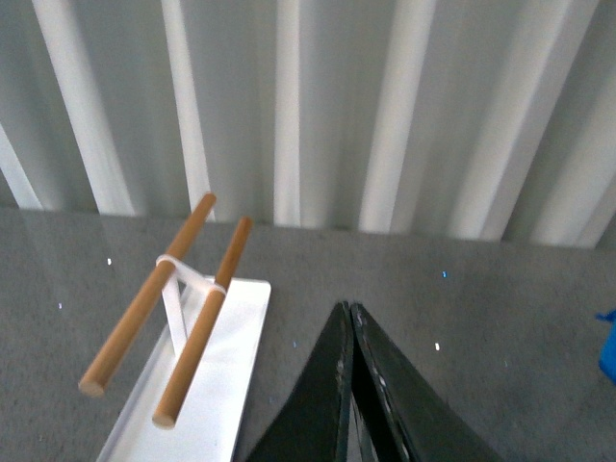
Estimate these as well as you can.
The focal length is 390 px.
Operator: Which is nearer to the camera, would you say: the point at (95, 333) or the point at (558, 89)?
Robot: The point at (95, 333).
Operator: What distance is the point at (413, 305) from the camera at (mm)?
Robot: Around 507 millimeters.
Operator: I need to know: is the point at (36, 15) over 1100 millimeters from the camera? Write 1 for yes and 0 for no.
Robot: 0
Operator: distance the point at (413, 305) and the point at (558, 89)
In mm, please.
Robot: Around 351 millimeters.
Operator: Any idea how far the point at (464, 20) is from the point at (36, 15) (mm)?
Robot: Around 572 millimeters.
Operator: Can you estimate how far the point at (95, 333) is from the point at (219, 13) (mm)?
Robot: Around 422 millimeters.
